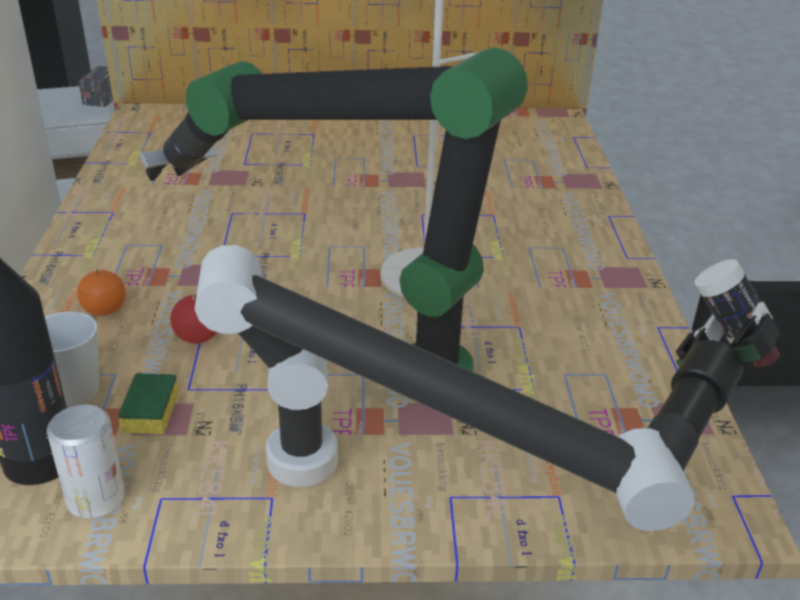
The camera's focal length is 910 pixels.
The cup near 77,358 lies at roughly 115.0 cm from the camera.
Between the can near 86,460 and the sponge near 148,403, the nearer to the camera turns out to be the can.
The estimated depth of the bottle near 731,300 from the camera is 102.1 cm.
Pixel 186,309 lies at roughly 127.5 cm from the camera.
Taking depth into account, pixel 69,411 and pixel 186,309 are 29.7 cm apart.
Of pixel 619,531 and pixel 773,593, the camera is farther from pixel 773,593.
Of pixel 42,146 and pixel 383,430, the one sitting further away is pixel 42,146.
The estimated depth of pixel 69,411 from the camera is 100.8 cm.
